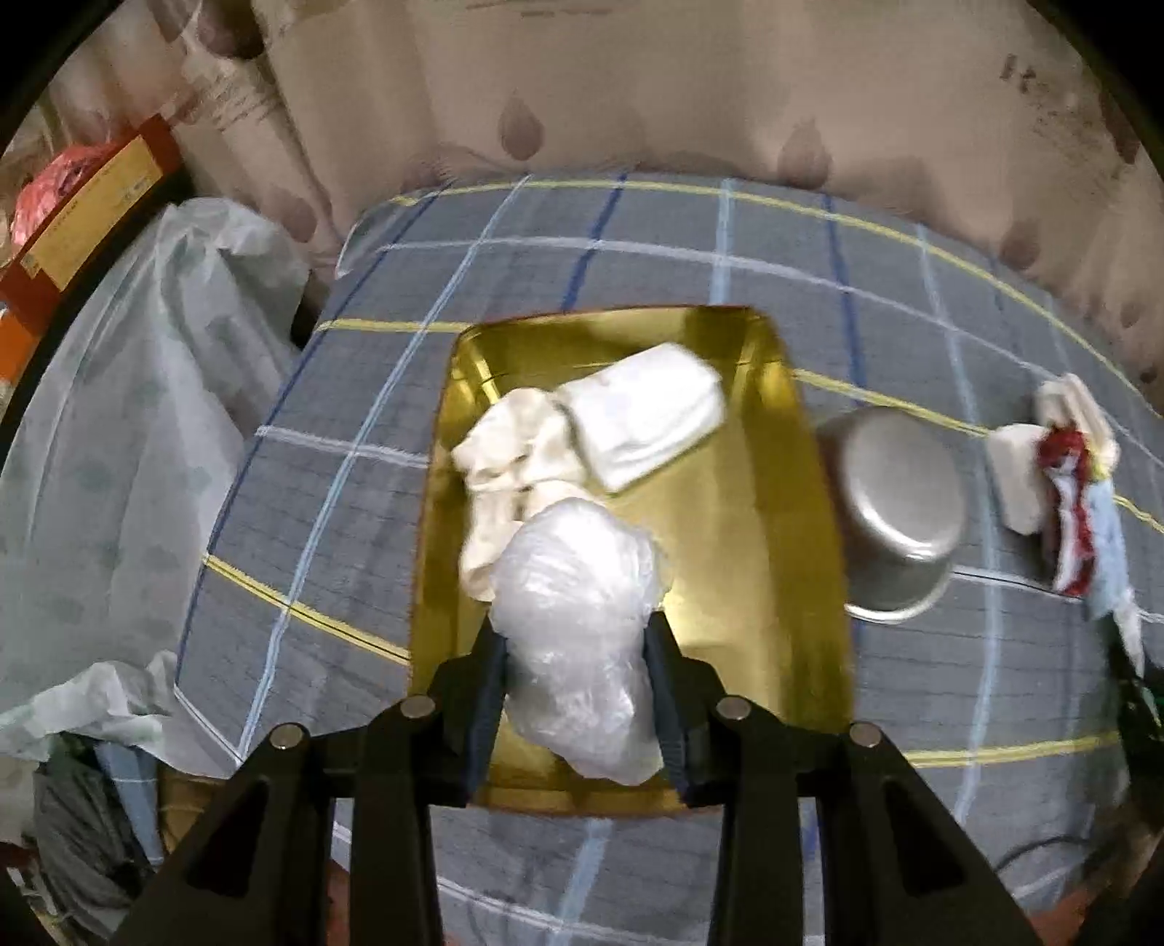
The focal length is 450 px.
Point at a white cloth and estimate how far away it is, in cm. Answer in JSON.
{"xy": [656, 402], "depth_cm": 21.7}
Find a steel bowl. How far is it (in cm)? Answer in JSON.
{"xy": [895, 481], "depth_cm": 17.4}
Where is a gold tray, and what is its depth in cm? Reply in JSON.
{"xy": [741, 514], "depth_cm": 21.9}
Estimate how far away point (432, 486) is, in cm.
19.6
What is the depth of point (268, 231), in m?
0.48
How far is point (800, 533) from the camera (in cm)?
19.2
